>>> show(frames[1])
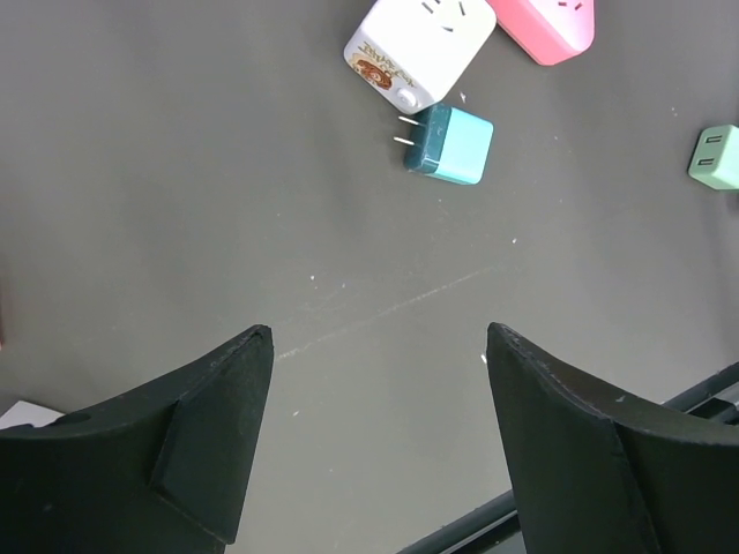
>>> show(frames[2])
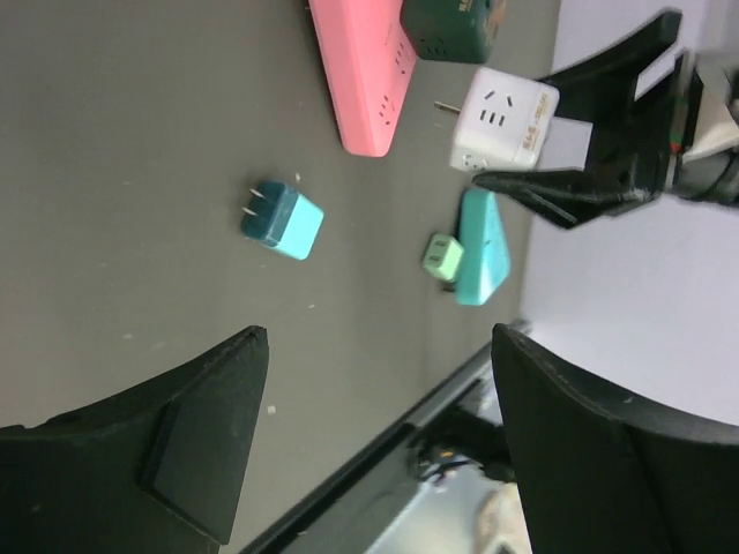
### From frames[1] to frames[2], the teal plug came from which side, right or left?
right

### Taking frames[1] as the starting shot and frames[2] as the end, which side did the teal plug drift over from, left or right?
right

